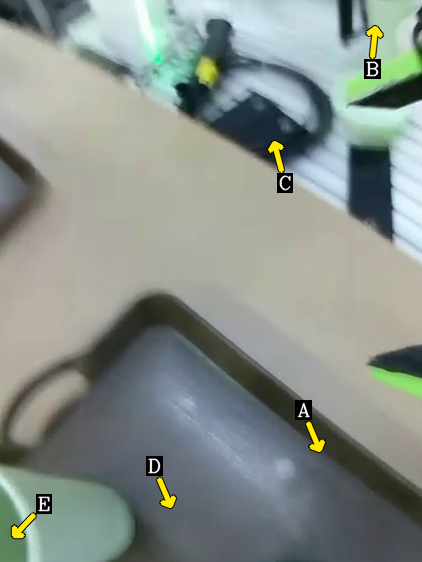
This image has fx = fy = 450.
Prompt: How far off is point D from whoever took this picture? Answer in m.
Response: about 0.32 m

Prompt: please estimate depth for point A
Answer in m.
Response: about 0.32 m

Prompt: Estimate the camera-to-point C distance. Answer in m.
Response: about 0.59 m

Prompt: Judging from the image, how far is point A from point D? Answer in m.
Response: about 0.12 m

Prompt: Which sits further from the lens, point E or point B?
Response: point B

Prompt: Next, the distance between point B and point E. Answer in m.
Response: about 0.72 m

